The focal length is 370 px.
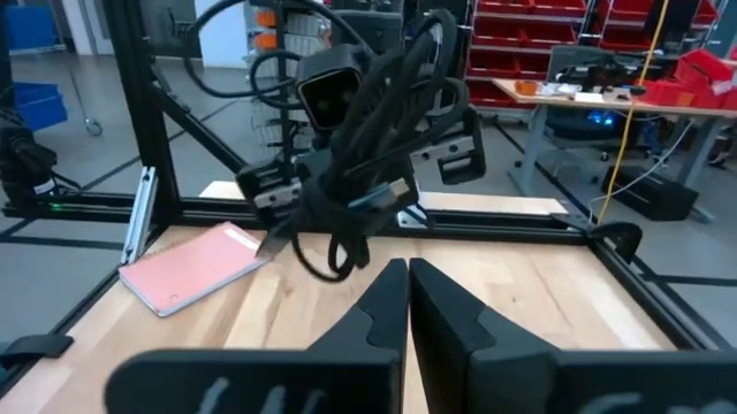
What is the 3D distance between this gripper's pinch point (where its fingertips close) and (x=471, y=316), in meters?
0.04

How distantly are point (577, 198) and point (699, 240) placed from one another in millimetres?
725

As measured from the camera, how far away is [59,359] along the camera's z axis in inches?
15.41

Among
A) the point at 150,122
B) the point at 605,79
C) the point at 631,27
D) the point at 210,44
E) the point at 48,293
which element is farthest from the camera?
the point at 210,44

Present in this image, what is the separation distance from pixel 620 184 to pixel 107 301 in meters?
3.12

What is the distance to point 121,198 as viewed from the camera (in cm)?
66.6

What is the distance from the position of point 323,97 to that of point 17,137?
600 millimetres

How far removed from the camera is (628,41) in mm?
3564

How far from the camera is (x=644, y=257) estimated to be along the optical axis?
2038mm

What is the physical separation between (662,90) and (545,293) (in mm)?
2292

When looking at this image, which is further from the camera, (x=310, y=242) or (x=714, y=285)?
(x=714, y=285)

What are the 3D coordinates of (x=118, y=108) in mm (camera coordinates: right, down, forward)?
(-2826, -1111, 4130)

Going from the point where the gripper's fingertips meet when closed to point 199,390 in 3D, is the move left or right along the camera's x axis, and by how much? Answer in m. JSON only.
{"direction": "left", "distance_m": 0.027}

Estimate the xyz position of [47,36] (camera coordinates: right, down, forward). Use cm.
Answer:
(-257.9, -137.2, 295.1)

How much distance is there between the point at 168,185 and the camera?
1.993 ft

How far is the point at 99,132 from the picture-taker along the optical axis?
11.264ft

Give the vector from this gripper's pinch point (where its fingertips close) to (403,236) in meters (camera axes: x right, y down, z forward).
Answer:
(0.045, 0.029, 0.525)

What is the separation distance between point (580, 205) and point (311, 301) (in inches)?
103.45

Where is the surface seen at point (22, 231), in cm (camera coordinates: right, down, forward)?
(-194.0, 13.2, 205.7)

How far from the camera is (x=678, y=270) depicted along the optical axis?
1943 millimetres

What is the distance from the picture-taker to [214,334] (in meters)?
0.43

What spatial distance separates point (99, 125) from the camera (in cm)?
347.9

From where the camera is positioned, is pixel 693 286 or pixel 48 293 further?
pixel 693 286

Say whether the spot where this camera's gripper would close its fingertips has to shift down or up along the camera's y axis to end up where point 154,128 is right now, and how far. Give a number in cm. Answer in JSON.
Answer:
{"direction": "up", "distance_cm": 13.9}

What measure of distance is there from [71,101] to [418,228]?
4.86 meters

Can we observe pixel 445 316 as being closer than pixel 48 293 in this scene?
Yes

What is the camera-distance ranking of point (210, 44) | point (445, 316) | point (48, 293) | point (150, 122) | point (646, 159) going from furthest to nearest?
point (210, 44), point (646, 159), point (48, 293), point (150, 122), point (445, 316)
